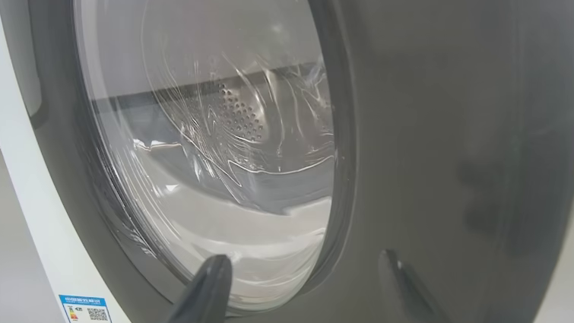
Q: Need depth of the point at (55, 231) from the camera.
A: 18.8 in
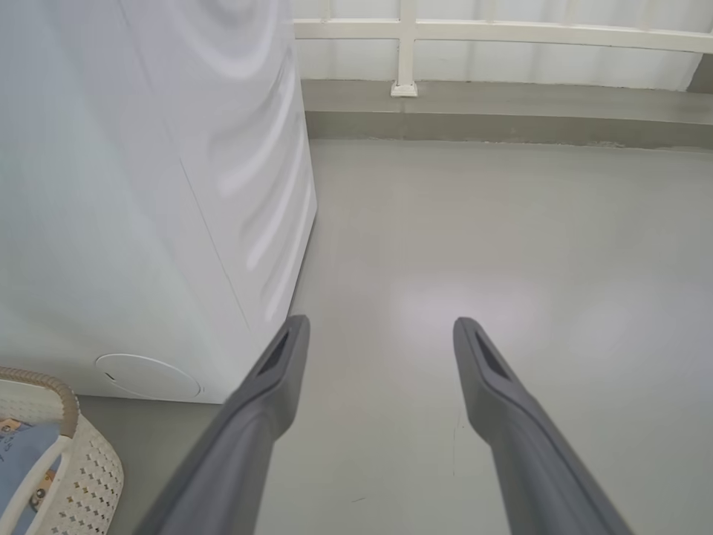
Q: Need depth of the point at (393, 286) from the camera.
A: 22.5 in
